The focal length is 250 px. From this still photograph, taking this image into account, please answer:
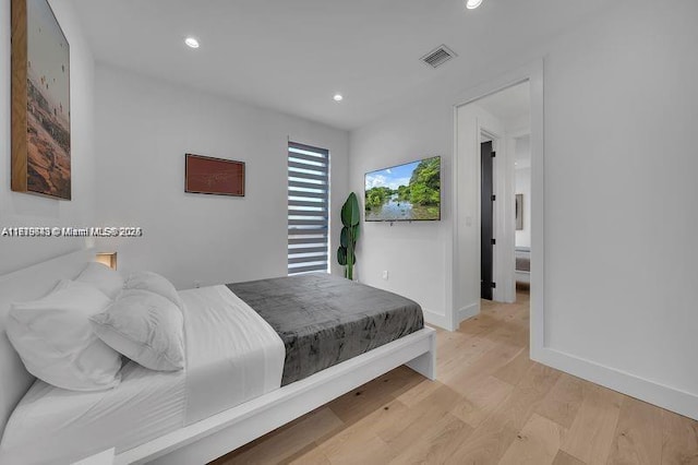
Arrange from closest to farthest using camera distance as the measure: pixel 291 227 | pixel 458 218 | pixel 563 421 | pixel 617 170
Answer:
pixel 563 421
pixel 617 170
pixel 458 218
pixel 291 227

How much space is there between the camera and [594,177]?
1.93 meters

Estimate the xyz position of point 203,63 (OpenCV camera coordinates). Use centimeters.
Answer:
(-142, -165, 248)

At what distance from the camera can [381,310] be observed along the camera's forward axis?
1805 mm

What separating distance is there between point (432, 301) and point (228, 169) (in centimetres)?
301

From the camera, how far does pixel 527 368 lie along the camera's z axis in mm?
2129

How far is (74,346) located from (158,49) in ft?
8.46

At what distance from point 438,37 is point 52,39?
2.57m

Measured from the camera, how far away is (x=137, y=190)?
2.68m

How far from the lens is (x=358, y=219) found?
4.07m

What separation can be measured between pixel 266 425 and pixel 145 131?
305cm

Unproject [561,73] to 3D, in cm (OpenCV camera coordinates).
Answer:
(174, -130, 208)

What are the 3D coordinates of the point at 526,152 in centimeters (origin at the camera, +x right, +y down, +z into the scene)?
(349, -158, 500)

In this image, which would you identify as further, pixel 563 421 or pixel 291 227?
pixel 291 227

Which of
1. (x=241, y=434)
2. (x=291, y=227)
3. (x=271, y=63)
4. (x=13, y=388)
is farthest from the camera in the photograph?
(x=291, y=227)

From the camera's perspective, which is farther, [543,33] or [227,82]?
[227,82]

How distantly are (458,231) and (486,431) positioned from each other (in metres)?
1.96

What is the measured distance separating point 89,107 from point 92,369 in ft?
8.32

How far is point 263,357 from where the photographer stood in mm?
1271

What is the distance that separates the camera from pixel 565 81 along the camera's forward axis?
206 centimetres

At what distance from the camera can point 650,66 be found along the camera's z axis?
170 centimetres

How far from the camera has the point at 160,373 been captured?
1.08 m
